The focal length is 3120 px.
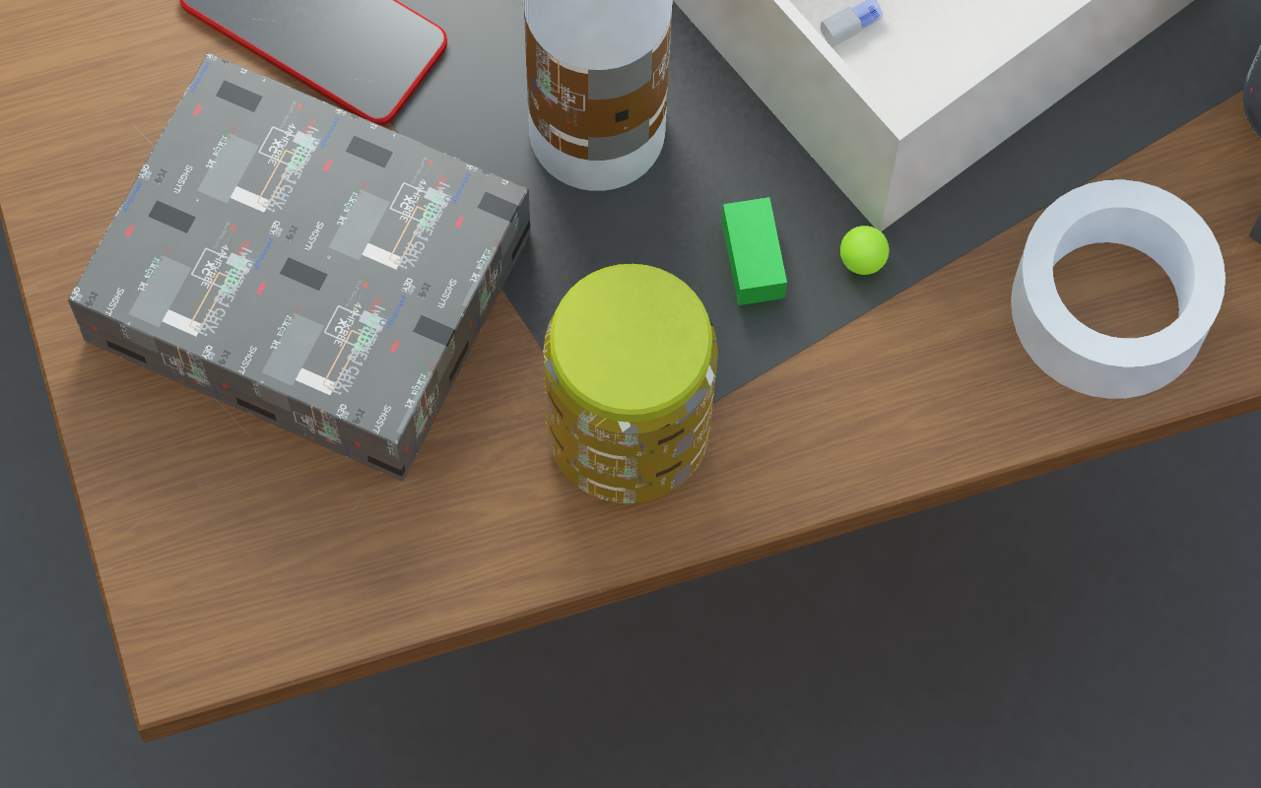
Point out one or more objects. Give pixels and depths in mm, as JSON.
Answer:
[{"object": "block", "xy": [754, 251], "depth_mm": 1692}]

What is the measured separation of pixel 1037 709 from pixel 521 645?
0.38 meters

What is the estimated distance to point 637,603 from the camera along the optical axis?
7.615ft

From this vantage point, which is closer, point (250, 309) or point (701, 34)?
point (250, 309)

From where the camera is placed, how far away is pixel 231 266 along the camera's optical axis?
1644mm

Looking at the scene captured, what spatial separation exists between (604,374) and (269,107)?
0.874ft

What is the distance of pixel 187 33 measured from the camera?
175.9 centimetres

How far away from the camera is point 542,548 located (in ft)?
5.43

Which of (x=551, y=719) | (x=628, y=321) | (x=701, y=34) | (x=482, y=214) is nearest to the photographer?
(x=628, y=321)

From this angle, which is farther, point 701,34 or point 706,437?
point 701,34

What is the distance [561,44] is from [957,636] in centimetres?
86.9

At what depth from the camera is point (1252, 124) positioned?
1.74 metres

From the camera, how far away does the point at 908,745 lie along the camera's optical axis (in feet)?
7.50

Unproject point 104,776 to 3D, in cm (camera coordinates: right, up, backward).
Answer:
(-38.2, -27.8, -227.0)

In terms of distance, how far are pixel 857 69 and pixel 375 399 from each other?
13.62 inches

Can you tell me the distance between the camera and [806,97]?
1.69m

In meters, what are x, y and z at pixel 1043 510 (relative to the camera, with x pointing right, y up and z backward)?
(0.311, -0.088, -2.350)

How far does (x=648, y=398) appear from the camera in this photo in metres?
1.54
